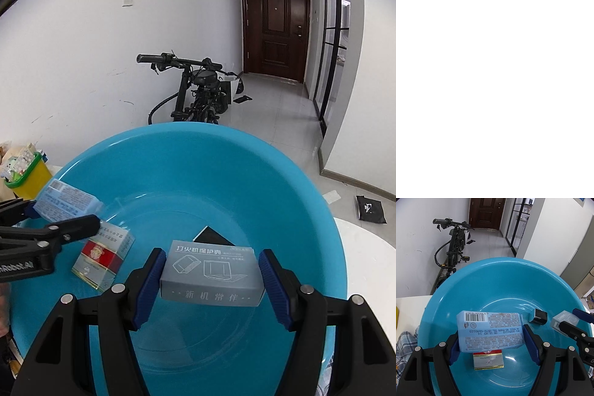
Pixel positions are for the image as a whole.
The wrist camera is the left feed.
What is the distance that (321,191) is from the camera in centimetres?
113.5

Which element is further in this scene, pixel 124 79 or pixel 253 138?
pixel 124 79

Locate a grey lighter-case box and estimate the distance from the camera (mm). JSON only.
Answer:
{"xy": [211, 274], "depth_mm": 103}

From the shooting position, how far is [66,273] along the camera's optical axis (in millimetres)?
190

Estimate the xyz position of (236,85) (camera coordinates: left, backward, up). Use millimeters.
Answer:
(-451, -1977, 1397)

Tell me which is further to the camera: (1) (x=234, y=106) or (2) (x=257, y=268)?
(1) (x=234, y=106)

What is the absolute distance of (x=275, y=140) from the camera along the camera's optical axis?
153.8 cm

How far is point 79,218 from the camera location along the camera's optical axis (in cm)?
12.6

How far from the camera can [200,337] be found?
6.05 inches

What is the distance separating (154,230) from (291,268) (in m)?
0.175

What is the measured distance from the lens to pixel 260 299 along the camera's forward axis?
0.096 m

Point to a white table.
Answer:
(388, 274)

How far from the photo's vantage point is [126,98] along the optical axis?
2.977 ft

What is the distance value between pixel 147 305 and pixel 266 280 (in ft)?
0.212

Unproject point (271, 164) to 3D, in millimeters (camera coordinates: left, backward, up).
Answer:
(-70, -168, 32)

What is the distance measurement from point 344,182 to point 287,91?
197.7 cm

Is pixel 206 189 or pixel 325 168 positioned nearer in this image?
pixel 206 189

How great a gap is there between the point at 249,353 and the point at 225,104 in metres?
2.138

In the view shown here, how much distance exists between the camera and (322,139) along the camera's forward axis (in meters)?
1.512
